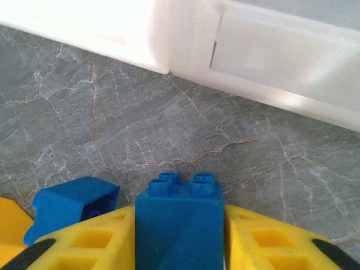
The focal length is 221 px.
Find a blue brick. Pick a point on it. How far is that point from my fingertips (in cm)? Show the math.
Where the fingertips would meet: pixel (183, 215), depth ~ 9.3 cm
Blue brick: pixel (180, 225), depth ~ 7.7 cm
Ahead = object depth - fingertip depth = 7.7 - 9.3 = -1.6 cm
Right of the fingertips ~ -0.1 cm
Down from the fingertips ~ -0.3 cm
Total distance = sqrt(ahead**2 + right**2 + down**2) = sqrt((-1.6)**2 + (-0.1)**2 + (-0.3)**2) = 1.6 cm
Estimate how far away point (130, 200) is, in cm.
11.3
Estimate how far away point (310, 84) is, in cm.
6.5
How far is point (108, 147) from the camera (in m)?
0.115
